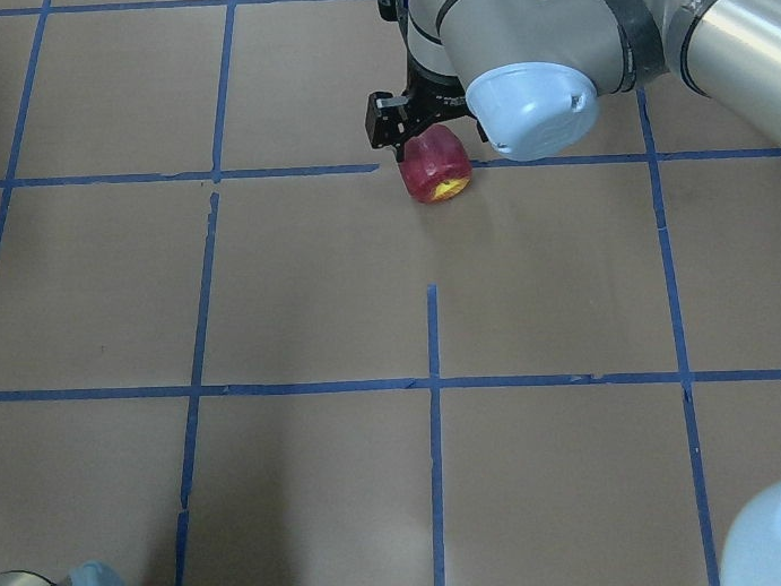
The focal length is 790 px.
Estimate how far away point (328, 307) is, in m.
0.826
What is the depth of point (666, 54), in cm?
50.5
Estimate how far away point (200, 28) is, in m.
0.983
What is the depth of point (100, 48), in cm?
97.8
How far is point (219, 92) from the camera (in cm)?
94.0
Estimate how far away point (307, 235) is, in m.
0.862
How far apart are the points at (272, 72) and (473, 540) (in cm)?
55.5
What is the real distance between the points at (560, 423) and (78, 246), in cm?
54.5
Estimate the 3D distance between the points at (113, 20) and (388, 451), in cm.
62.3
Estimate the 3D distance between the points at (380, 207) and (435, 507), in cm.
30.9
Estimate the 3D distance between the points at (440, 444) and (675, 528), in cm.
22.6
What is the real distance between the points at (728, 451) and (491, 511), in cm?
23.2
